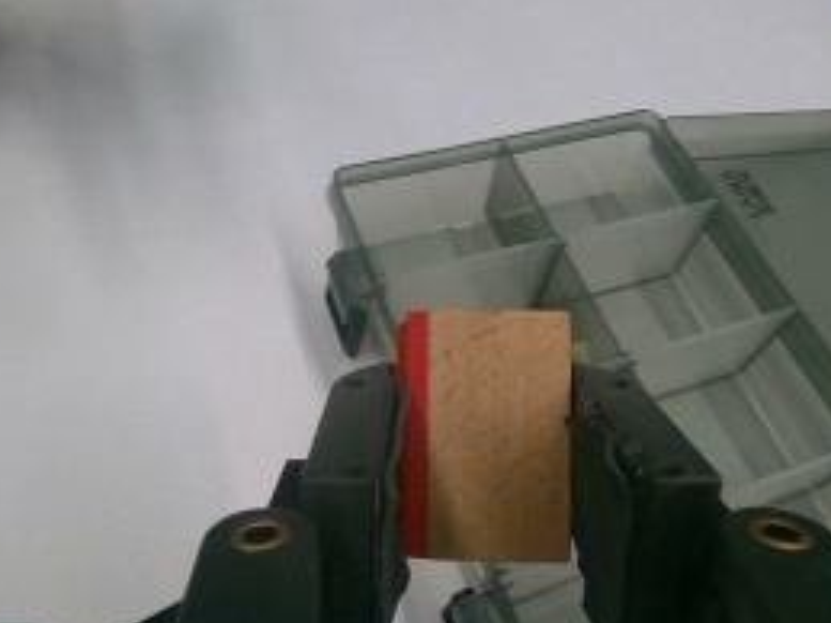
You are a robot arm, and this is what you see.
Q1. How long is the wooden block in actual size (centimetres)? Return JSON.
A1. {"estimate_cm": 3.0}

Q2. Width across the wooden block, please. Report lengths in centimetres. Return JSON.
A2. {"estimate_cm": 1.9}

